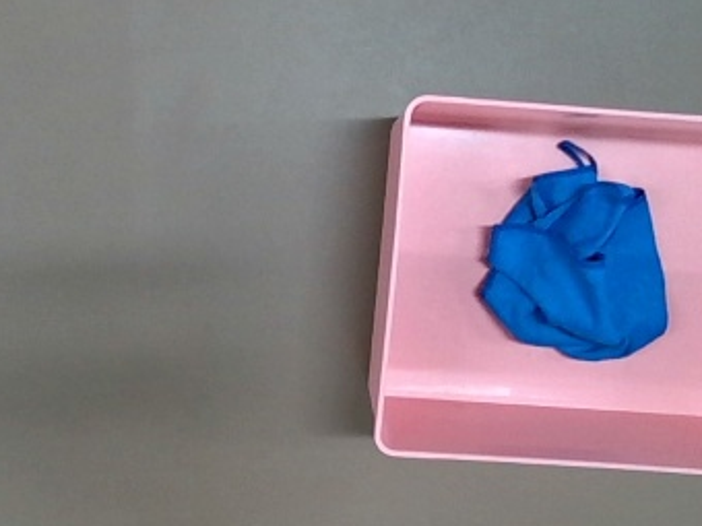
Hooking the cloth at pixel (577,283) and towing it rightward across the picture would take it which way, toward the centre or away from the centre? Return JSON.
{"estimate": "away from the centre"}
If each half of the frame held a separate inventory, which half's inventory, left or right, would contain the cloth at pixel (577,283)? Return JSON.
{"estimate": "right"}
